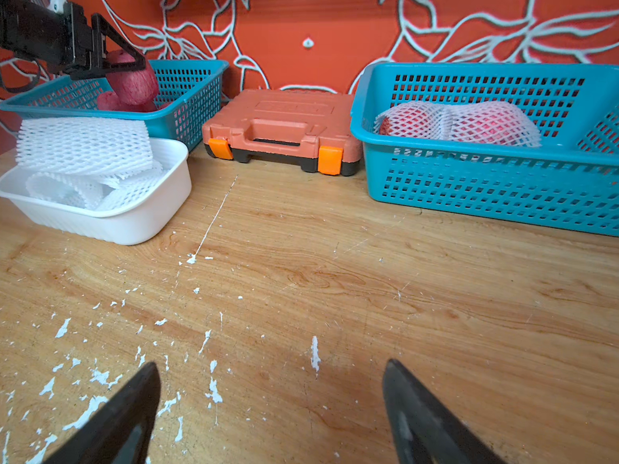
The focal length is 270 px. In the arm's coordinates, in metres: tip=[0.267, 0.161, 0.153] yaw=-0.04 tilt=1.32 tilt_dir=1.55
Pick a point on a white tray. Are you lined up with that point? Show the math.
White tray: at (126, 225)
Where the gripper would land if it went straight down: (288, 462)
Error right in the picture ≈ -0.184 m
Error up in the picture ≈ 0.198 m
Picture right, in the arm's axes = (cos(yaw), sin(yaw)) = (cos(-0.04), sin(-0.04)) = (0.999, -0.040)
Picture up, in the arm's axes = (-sin(yaw), cos(yaw)) = (0.040, 0.999)
Move = error right × picture right + error up × picture up = -0.184 × (0.999, -0.040) + 0.198 × (0.040, 0.999) = (-0.176, 0.205) m
New position = tip + move = (0.267, 0.161) + (-0.176, 0.205) = (0.091, 0.366) m
Distance to move = √((-0.176)² + 0.205²) = 0.270 m
Lined up (within 0.02 m)? 0.270 ≥ 0.02, so no
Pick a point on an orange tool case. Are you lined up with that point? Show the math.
Orange tool case: at (293, 124)
Where the gripper would land if it went straight down: (288, 462)
Error right in the picture ≈ 0.024 m
Error up in the picture ≈ 0.387 m
Picture right, in the arm's axes = (cos(yaw), sin(yaw)) = (cos(-0.04), sin(-0.04)) = (0.999, -0.040)
Picture up, in the arm's axes = (-sin(yaw), cos(yaw)) = (0.040, 0.999)
Move = error right × picture right + error up × picture up = 0.024 × (0.999, -0.040) + 0.387 × (0.040, 0.999) = (0.039, 0.386) m
New position = tip + move = (0.267, 0.161) + (0.039, 0.386) = (0.306, 0.547) m
Distance to move = √(0.039² + 0.386²) = 0.388 m
Lined up (within 0.02 m)? 0.388 ≥ 0.02, so no
